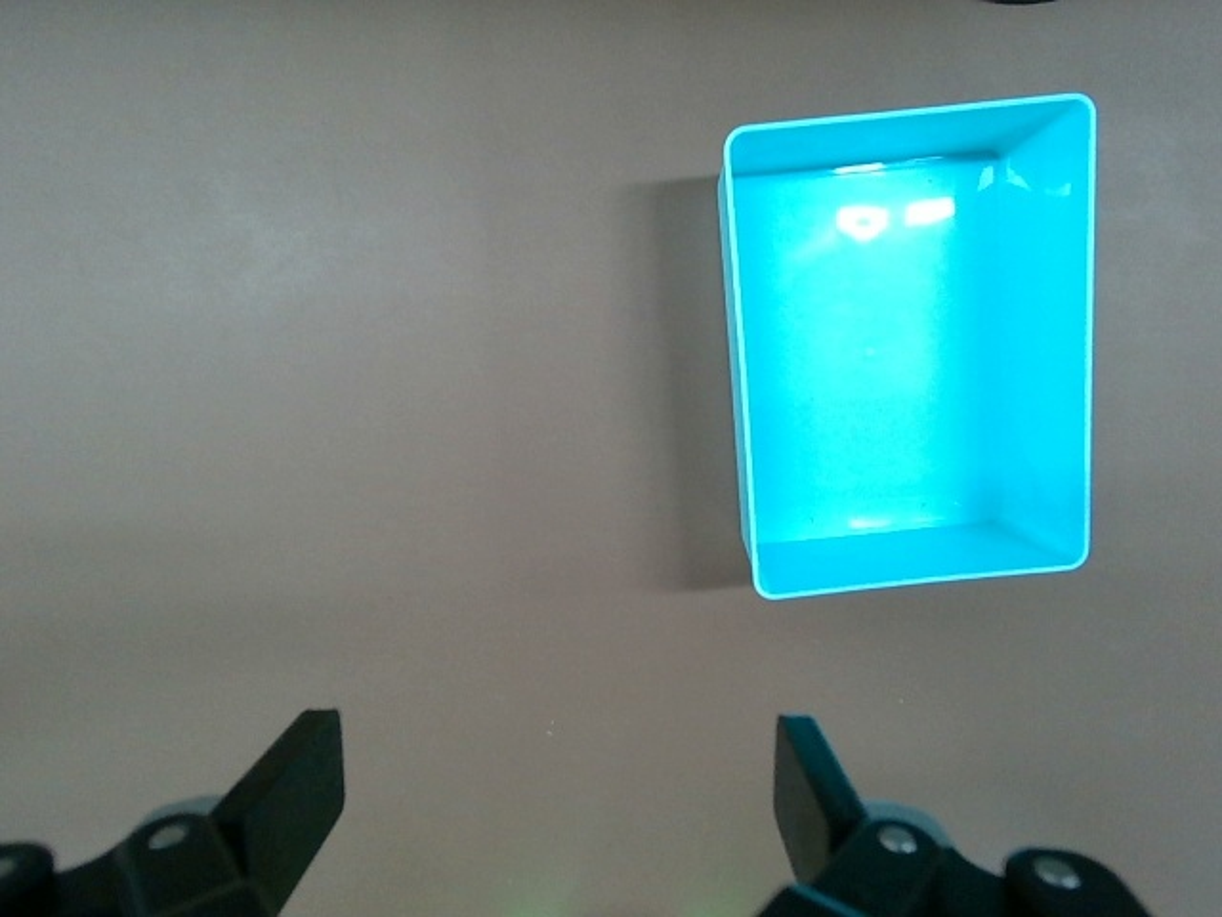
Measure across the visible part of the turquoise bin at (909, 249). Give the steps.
Actual size ≈ 32.3 cm
Edges: (904, 111), (936, 580)
Apparent size = √((936 - 904)² + (580 - 111)²) = 470 px
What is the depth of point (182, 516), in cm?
61.7
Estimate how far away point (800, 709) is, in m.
0.652
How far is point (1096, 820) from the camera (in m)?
0.673
